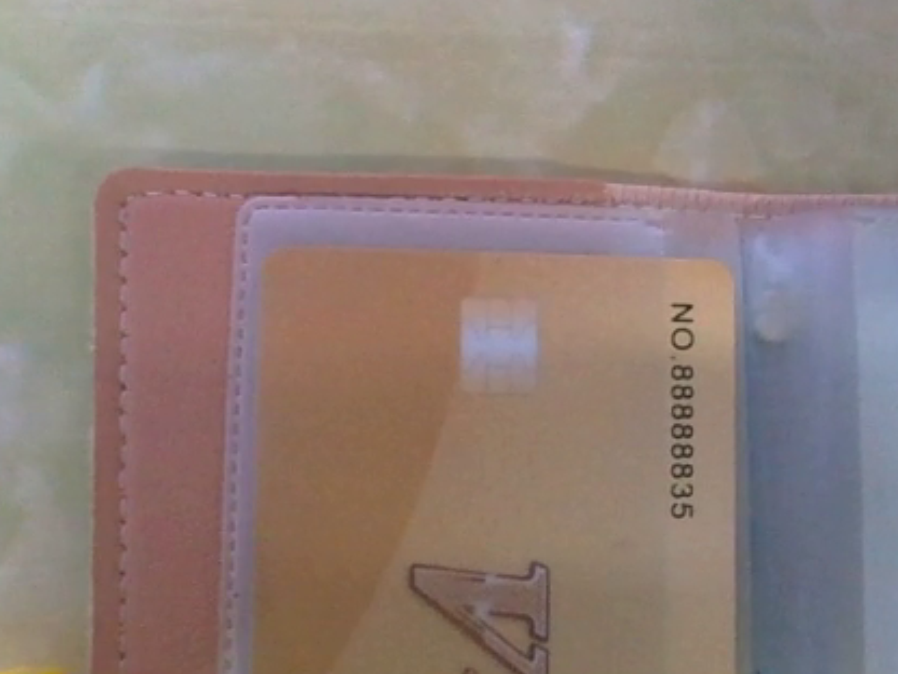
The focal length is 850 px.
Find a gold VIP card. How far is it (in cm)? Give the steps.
Location: (493, 666)
Endpoints: (255, 581), (735, 581)
Size in the image = 735 - 255 = 480 px
Actual size: about 5.4 cm
Distance from the camera = focal length * actual size / size in the image = 850 * 5.4 / 480 = 9.6 cm
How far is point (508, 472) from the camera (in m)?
0.10
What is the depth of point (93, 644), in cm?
9.5
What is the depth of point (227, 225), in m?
0.10
